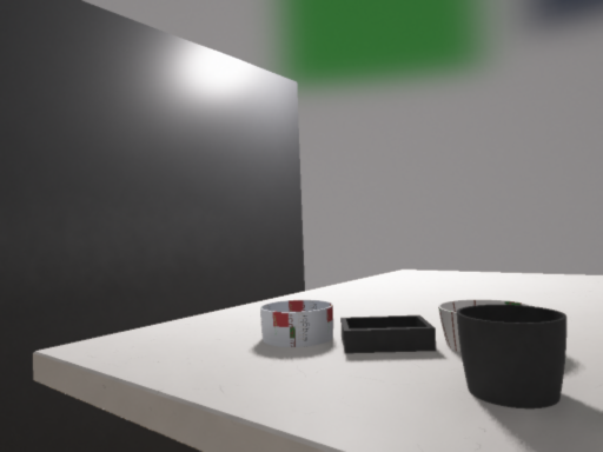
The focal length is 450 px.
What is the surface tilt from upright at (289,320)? 1 deg.
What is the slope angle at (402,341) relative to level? 90 deg.
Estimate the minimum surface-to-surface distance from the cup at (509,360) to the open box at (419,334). 3 in.
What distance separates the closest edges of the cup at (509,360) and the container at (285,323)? 6 in.
